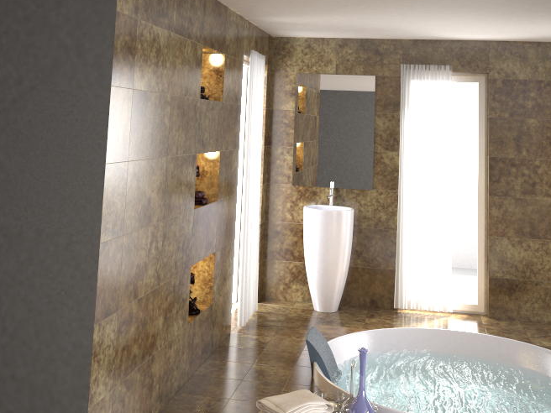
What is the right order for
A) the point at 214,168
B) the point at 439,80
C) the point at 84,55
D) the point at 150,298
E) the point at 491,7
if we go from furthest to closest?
the point at 439,80 > the point at 214,168 > the point at 491,7 > the point at 150,298 > the point at 84,55

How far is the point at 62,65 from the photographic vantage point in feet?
11.1

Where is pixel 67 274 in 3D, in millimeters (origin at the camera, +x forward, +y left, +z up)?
(3469, 944, -294)

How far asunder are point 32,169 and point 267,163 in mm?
3842

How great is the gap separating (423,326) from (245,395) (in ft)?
7.44

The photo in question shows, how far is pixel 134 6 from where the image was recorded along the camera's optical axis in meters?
3.52

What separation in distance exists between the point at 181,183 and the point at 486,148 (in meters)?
3.48

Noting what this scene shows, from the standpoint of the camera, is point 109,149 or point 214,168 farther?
point 214,168

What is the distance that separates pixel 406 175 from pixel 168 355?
3162 millimetres

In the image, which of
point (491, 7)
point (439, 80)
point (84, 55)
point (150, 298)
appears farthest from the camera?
point (439, 80)

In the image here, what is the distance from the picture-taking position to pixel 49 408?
354cm

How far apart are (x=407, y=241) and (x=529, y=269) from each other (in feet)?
3.56

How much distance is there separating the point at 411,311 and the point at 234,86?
2793 mm

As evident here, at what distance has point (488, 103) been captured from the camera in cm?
675

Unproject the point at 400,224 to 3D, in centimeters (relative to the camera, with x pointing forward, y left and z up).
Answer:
(693, -115, -15)

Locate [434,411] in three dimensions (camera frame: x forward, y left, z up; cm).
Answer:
(445, -89, -111)

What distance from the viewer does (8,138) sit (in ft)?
11.4

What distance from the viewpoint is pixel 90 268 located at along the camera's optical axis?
345 cm

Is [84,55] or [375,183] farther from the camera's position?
[375,183]

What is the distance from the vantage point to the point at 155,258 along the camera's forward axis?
13.8ft

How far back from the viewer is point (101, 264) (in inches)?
137

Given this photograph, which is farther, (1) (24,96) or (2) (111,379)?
(2) (111,379)

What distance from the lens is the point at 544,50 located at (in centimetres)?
655
